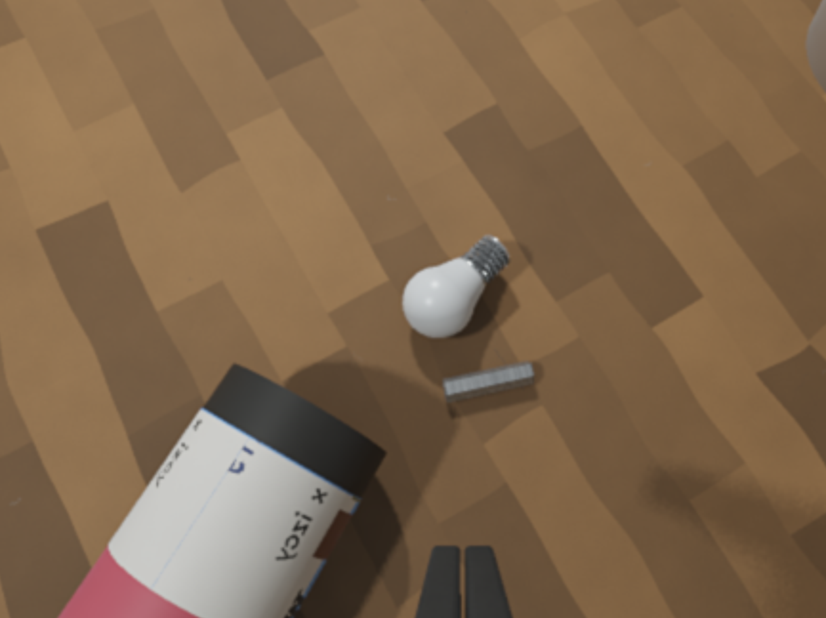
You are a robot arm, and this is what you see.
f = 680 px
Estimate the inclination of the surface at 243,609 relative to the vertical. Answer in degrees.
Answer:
51 deg.
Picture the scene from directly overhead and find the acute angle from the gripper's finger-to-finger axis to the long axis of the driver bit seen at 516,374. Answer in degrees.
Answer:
13 deg.
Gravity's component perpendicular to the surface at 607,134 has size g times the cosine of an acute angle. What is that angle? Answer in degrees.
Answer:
0 deg.
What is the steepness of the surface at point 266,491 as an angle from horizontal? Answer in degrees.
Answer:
15 deg.
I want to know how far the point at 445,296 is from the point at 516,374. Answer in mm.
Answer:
37 mm.
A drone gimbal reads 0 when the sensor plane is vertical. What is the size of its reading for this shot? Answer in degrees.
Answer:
73 deg.
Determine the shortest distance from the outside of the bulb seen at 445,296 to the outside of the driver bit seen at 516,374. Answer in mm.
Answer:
14 mm.
